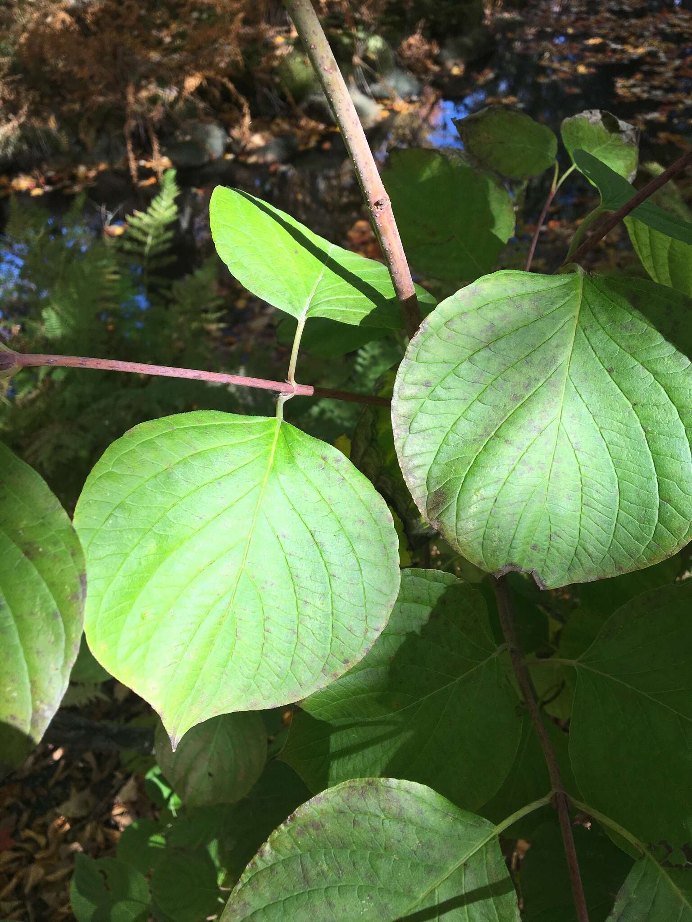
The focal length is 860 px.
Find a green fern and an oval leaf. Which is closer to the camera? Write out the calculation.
Green fern: at (153, 236), depth: about 115.2 cm
Oval leaf: at (233, 563), depth: about 28.9 cm
Comparison: 28.9 < 115.2
Closer to the camera: oval leaf
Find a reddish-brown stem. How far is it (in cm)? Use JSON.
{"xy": [180, 372], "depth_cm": 29.0}
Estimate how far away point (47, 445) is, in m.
0.76
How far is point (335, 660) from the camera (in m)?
0.29
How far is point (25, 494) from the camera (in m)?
0.27
